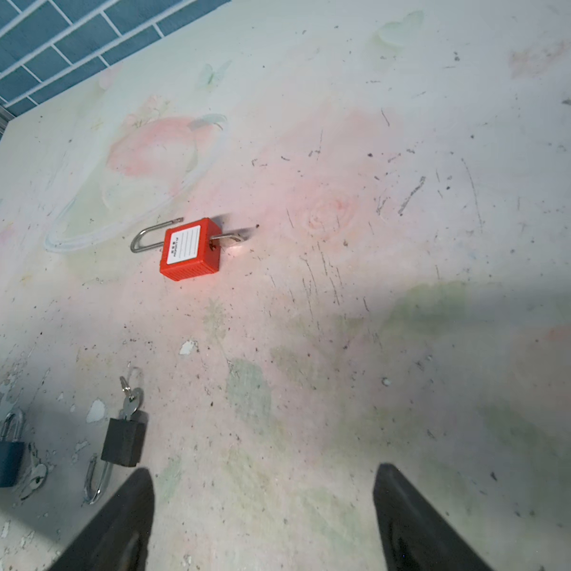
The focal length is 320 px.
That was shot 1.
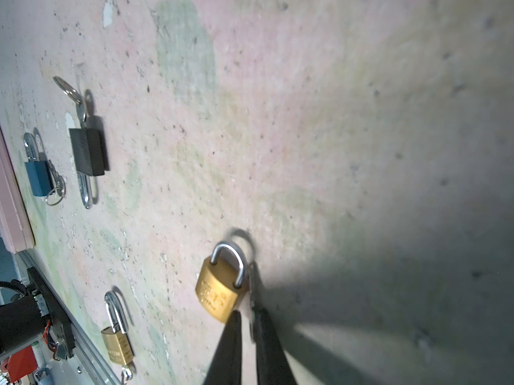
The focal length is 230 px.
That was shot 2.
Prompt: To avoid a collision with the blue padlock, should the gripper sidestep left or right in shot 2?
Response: right

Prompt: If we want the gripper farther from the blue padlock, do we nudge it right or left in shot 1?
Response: right

